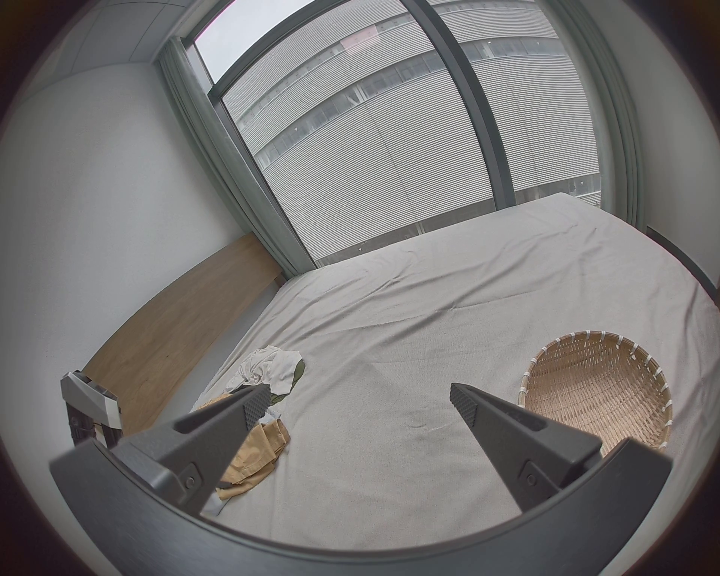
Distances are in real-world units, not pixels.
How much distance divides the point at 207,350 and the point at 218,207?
1018 mm

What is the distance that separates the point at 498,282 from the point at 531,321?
175 mm

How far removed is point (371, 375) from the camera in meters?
0.46

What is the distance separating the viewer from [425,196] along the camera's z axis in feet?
3.54

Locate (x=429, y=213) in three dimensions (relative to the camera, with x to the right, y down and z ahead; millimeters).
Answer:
(443, -468, 1123)

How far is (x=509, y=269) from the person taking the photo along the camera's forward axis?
51.4 centimetres

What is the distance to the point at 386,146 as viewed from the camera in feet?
3.19

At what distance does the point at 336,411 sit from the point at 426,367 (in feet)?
0.78

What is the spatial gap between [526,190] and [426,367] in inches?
45.83

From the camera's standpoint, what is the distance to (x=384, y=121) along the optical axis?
893mm

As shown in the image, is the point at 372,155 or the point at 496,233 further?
the point at 372,155

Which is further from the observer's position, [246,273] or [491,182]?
[246,273]

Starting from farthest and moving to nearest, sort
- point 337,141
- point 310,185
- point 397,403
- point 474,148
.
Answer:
point 310,185 → point 337,141 → point 474,148 → point 397,403

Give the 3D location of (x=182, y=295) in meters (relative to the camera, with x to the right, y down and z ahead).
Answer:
(-0.934, 0.033, 0.810)

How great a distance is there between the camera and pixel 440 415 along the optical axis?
1.012ft

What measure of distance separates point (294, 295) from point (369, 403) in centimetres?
87.7

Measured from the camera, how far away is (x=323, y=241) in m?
1.40

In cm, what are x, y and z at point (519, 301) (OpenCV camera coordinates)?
(41.3, 3.2, 41.1)

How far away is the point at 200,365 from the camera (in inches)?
31.97

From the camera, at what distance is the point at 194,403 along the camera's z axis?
69.9 cm

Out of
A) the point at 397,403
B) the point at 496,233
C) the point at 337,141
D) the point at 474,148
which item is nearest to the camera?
the point at 397,403

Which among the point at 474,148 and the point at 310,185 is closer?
the point at 474,148

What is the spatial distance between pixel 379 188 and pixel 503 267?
87.1 centimetres
